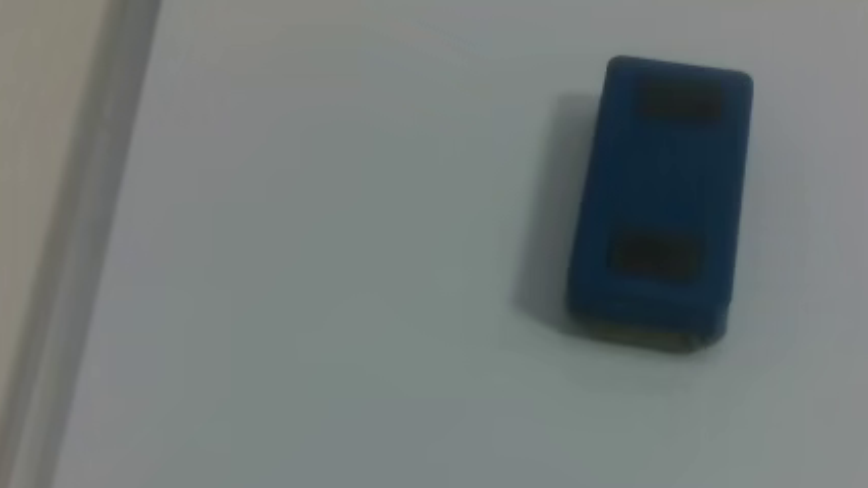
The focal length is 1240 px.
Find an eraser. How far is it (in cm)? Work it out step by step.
Position in the image: (658, 199)
Opposite edges: (641, 346), (679, 63)
Apparent span = √((679 − 641)² + (346 − 63)²) = 286 px
Actual span ≈ 10.7 cm
Distance = focal length × actual span / apparent span = 1240 × 10.7 / 286 = 46.4 cm
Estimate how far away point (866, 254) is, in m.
0.447
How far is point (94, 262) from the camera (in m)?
0.453
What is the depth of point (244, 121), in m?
0.478
